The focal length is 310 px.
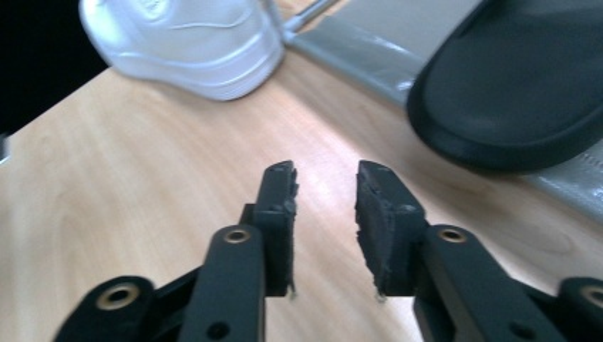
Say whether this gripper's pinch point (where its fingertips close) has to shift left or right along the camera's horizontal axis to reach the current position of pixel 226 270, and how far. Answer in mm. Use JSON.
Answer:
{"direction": "left", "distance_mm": 24}

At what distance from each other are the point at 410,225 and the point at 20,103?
49.6 centimetres

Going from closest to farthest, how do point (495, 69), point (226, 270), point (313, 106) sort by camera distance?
point (226, 270) → point (495, 69) → point (313, 106)

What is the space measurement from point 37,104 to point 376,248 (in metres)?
0.474

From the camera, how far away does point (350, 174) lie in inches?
7.56

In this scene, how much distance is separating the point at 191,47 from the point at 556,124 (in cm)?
22.7

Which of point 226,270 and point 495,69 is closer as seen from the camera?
point 226,270

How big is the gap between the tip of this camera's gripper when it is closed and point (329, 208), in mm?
73

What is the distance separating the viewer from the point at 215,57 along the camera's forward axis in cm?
23.1

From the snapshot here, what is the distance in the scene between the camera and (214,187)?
0.218 metres

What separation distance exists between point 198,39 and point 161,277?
16.5 centimetres

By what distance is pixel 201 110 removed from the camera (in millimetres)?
267

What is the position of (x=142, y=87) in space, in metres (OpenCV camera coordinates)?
(-0.160, -0.085, 0.312)

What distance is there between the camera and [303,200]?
0.629 feet

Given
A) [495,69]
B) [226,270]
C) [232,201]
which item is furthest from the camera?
[232,201]

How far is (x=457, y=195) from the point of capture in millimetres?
167

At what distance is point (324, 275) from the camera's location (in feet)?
0.539

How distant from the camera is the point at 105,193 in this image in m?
0.246

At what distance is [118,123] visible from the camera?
0.292 m

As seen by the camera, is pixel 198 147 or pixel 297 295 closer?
pixel 297 295

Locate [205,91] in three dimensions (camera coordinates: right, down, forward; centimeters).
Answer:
(-7.9, -6.7, 25.8)

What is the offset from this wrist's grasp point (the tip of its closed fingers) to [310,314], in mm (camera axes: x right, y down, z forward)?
(-4, 64, 44)

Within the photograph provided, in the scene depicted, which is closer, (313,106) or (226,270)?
(226,270)

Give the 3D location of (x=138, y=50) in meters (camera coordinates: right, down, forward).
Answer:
(-0.143, -0.107, 0.272)

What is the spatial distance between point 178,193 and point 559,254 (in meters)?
0.225

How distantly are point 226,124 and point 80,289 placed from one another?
0.500 feet

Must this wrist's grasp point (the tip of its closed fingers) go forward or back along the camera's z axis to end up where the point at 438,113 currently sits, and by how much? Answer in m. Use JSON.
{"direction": "forward", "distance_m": 0.041}
